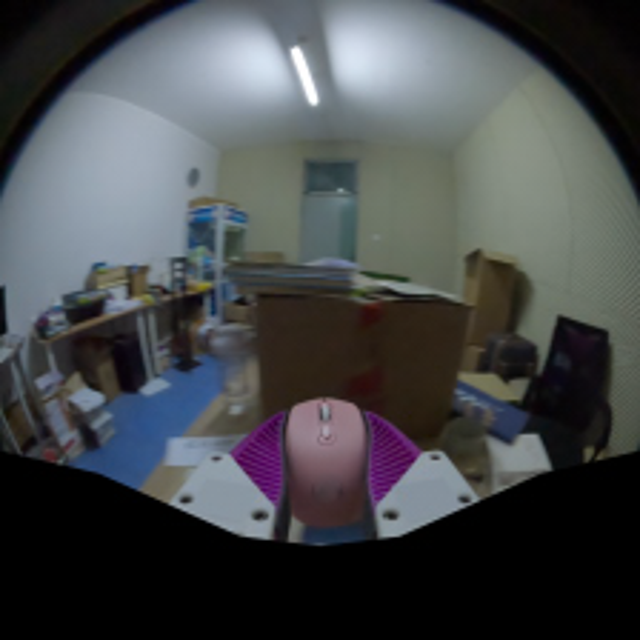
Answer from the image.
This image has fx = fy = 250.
**What's the z-distance of point [518, 375] from the camera? Measure in feet.**
Estimated at 4.4 ft.

**Which is farther away in this picture, point [510, 250] or point [450, 287]?**
Point [450, 287] is deeper.

**In the actual world, point [518, 375] is how far from point [510, 250]? Measure in feet.**
Looks like 4.3 ft.

**Which is the closer of the two, point [512, 378] or point [410, 127]?**
Point [512, 378], by the look of it.

**Range to point [135, 218]? Measure in feet.**
Its depth is about 6.7 ft.

**Roughly how far is point [450, 287] from point [135, 218] in the actual scene? Measure in feet.**
They're about 14.4 ft apart.

**Estimate depth: point [332, 355]. Measure in feet.**
Its depth is about 1.4 ft.

